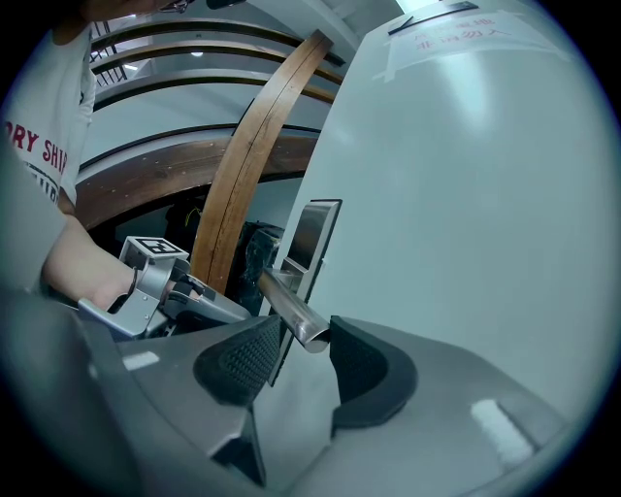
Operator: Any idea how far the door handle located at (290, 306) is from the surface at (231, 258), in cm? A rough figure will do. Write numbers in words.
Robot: Fifty centimetres.
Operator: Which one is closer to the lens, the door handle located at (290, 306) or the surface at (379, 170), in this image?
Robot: The door handle located at (290, 306).
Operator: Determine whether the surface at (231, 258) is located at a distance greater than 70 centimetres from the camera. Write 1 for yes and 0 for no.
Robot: 0
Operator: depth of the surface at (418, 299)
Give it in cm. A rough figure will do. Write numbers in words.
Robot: Ten centimetres.
